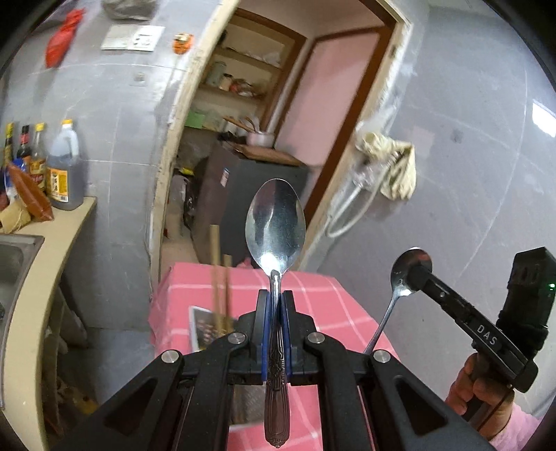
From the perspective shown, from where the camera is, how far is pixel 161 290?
43.7cm

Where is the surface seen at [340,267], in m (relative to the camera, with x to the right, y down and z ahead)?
(0.329, 0.130, 1.043)

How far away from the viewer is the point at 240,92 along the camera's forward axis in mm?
1545

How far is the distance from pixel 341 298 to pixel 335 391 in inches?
20.13

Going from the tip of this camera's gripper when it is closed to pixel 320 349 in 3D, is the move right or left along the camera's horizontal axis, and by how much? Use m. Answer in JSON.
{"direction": "right", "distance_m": 0.018}

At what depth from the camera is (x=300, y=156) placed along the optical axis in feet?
4.67

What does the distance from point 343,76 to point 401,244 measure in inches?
44.78

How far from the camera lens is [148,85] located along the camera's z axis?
389mm

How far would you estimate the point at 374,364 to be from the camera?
0.06 metres

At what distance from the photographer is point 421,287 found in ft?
0.51

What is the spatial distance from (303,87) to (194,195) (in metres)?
1.27

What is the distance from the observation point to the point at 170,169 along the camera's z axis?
1.957 ft

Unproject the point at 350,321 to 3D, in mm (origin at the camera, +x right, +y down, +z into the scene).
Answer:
(185, 193, 475)

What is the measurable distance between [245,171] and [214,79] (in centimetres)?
110.4

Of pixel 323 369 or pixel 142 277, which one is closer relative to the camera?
pixel 323 369

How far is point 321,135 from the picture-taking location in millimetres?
1236

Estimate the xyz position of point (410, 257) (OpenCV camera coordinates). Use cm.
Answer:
(12.6, 1.5, 16.9)

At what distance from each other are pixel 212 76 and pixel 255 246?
190.7 cm

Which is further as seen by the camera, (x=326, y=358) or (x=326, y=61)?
(x=326, y=61)

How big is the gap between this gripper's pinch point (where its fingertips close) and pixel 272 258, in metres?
0.03

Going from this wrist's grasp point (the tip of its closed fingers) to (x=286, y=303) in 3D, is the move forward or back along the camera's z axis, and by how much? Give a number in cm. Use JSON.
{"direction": "back", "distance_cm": 2.4}

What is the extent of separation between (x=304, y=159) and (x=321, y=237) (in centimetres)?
63.5

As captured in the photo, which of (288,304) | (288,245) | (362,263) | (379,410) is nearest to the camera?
(379,410)

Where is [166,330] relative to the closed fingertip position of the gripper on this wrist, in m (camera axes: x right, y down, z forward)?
(-0.189, 0.119, 0.186)

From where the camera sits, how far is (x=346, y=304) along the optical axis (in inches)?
20.38

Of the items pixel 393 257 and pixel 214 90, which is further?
pixel 214 90

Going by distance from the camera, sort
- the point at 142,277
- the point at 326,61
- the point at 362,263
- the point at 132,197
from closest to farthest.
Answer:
the point at 132,197 → the point at 142,277 → the point at 362,263 → the point at 326,61
